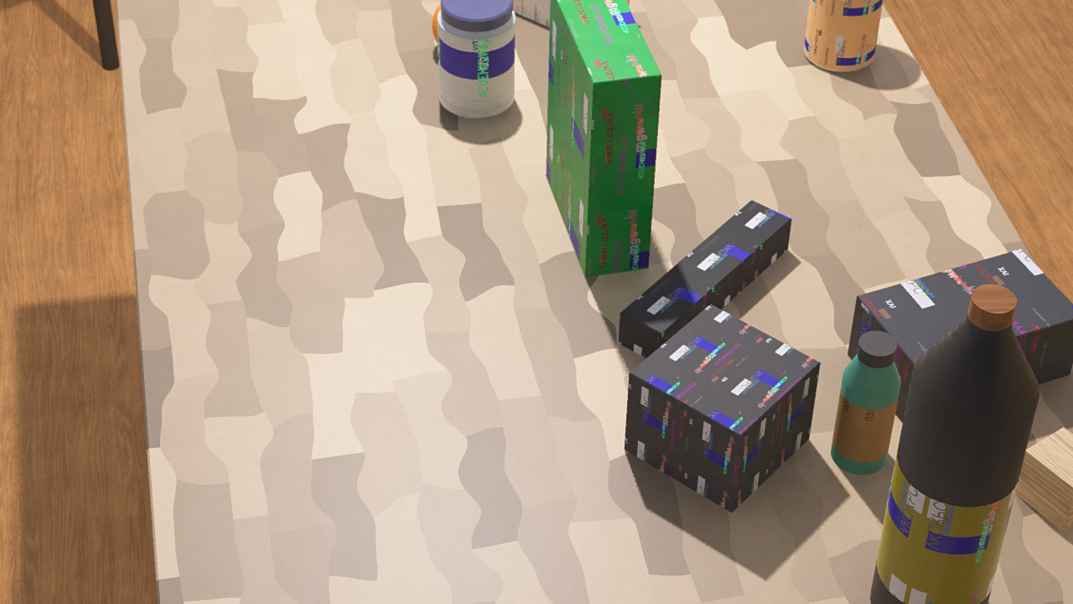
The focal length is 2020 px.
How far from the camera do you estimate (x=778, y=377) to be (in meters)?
1.619

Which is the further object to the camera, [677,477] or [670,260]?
[670,260]

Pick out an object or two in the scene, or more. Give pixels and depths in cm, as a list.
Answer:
- bottle (867, 406): 161.1 cm
- box (720, 407): 159.2 cm

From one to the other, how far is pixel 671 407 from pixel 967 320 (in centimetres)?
31.2

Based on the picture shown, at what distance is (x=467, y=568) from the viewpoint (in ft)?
5.176

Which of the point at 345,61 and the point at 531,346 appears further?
the point at 345,61

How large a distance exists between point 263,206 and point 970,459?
31.03 inches

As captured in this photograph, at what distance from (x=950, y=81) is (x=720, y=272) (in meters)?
1.651

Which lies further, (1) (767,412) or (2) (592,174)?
(2) (592,174)

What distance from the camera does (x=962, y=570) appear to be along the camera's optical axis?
57.79 inches

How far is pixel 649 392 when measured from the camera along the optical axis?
161.6cm

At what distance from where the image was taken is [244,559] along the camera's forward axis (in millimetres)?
1580

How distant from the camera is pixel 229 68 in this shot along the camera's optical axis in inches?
82.11

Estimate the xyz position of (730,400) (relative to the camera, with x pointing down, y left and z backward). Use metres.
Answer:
(0.078, -0.153, -1.597)

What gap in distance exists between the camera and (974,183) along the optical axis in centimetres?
196.0

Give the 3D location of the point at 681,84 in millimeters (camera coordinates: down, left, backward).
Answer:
(-223, -149, -2077)

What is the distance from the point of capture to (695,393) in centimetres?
160.3

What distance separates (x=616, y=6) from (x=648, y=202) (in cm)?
17.6
